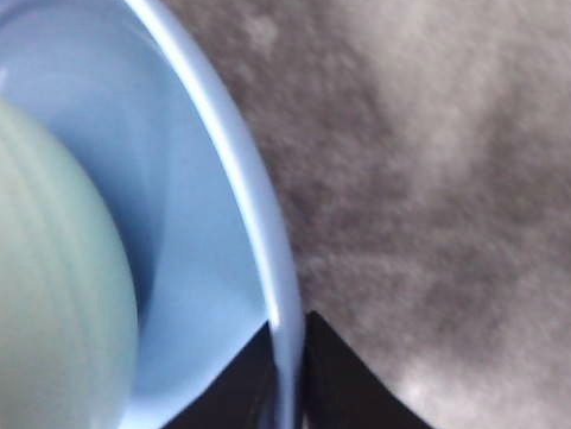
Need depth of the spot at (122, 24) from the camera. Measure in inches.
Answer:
About 5.2 inches.
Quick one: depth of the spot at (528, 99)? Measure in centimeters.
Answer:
I'd estimate 9.5 centimeters.
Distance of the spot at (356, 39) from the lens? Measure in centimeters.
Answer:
I'd say 11.0 centimeters.
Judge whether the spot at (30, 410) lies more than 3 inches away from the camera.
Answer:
yes
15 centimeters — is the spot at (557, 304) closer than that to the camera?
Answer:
yes
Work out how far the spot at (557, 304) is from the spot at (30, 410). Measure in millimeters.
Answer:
My estimate is 96 millimeters.
